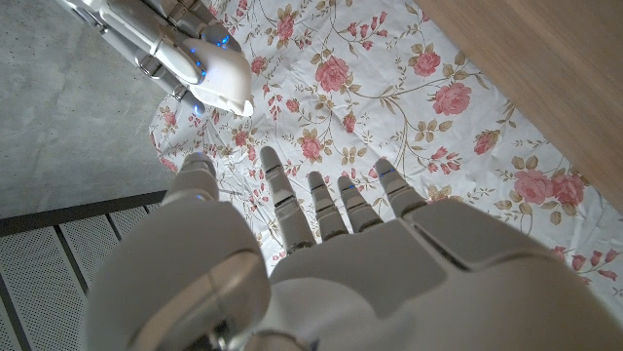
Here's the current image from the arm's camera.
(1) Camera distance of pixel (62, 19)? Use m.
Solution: 0.598
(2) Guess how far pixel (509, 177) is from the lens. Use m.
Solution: 0.411
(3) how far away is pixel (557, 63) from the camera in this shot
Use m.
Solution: 0.267
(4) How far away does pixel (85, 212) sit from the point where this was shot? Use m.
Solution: 1.186
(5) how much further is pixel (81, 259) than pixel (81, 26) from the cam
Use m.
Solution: 0.447
